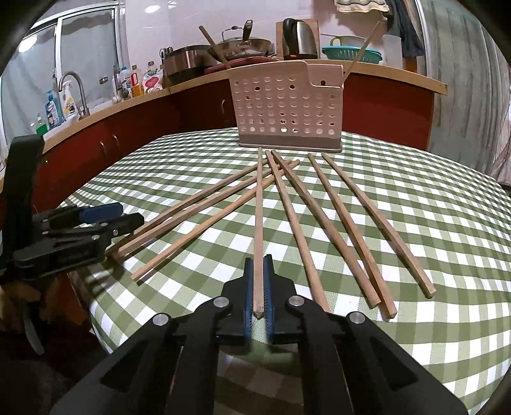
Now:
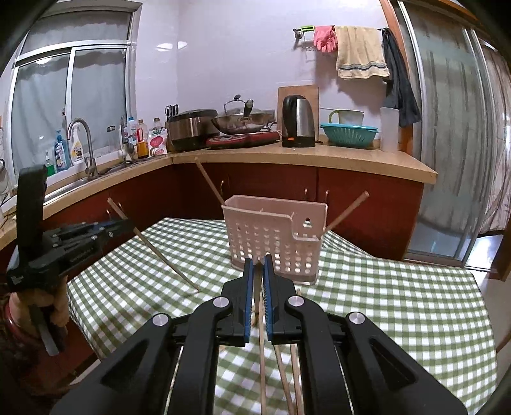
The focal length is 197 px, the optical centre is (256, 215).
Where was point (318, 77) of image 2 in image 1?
[317, 12]
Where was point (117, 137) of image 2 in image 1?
[111, 86]
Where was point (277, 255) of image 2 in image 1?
[294, 113]
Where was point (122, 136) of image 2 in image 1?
[116, 84]
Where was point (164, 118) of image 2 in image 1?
[159, 61]
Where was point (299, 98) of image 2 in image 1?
[299, 21]
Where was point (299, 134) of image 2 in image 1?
[301, 52]
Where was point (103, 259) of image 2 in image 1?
[93, 179]
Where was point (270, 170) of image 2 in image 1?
hidden
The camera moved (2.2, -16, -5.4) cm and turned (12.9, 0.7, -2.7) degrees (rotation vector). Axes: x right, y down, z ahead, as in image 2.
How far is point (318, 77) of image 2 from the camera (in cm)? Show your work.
In image 1: (317, 12)
Lens distortion: too large to triangulate
Depth by eye ≈ 89.6 cm
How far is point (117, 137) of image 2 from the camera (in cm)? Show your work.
In image 1: (111, 86)
Lens distortion: too large to triangulate
Depth by eye ≈ 110.7 cm
